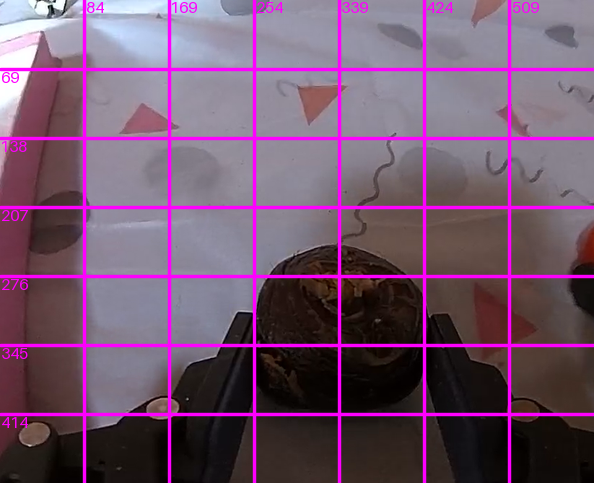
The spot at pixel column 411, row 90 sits 21.1 centimeters from the camera.
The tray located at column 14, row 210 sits 13.0 centimeters from the camera.
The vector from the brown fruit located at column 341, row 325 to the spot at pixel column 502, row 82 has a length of 19.6 centimeters.
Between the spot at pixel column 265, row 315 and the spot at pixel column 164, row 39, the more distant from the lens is the spot at pixel column 164, row 39.
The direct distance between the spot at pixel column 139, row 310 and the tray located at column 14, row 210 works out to 5.7 centimeters.
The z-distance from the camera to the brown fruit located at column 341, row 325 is 10.2 centimeters.
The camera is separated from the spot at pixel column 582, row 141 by 19.8 centimeters.
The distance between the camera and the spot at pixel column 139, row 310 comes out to 13.3 centimeters.
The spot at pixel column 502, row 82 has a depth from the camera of 22.4 centimeters.
